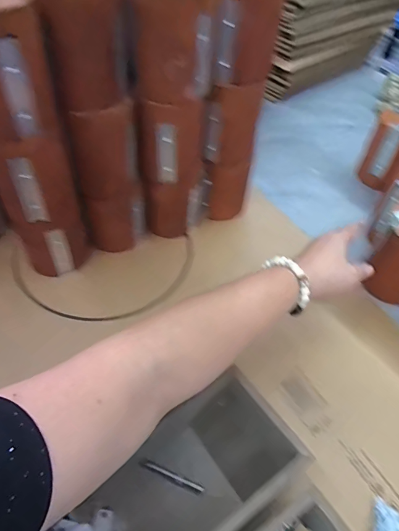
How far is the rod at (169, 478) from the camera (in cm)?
35.4
